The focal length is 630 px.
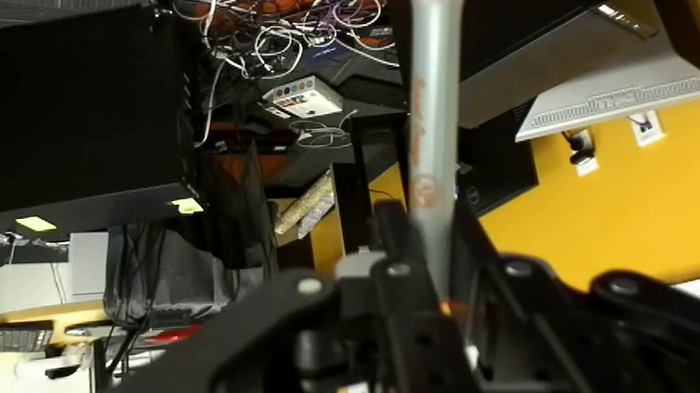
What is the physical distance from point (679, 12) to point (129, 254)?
1.49 meters

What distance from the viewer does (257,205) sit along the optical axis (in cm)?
210.7

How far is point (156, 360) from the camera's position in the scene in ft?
0.32

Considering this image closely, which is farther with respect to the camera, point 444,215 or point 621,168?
point 621,168

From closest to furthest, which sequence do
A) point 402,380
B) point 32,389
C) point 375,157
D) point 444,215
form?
1. point 402,380
2. point 444,215
3. point 375,157
4. point 32,389

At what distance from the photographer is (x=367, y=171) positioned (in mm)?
2631

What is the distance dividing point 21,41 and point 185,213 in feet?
2.03

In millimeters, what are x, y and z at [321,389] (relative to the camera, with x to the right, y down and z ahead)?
(-6, 37, 125)

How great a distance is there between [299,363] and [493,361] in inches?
1.54

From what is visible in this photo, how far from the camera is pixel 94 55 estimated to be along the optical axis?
5.098ft

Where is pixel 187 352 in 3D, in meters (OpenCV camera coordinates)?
(-0.026, 0.025, 0.100)

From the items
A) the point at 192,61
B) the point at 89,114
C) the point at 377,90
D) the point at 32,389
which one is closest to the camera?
the point at 89,114

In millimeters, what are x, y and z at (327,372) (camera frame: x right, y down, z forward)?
(-5, 34, 125)

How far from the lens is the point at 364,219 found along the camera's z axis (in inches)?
107.13

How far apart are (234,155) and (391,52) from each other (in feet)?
2.36

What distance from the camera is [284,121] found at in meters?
2.34

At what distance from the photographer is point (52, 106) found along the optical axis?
151.4cm

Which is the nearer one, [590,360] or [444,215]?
[590,360]

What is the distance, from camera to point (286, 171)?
9.554 feet

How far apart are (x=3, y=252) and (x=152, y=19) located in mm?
2160

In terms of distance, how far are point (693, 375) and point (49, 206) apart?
5.020ft

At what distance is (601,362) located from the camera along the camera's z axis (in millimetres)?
96

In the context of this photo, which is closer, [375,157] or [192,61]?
[192,61]
